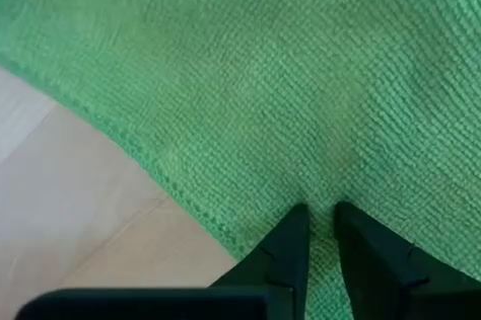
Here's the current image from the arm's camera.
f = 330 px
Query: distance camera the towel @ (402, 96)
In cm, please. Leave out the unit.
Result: 9.2
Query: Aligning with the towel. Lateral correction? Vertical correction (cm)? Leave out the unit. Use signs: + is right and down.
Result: (2.2, -4.2)
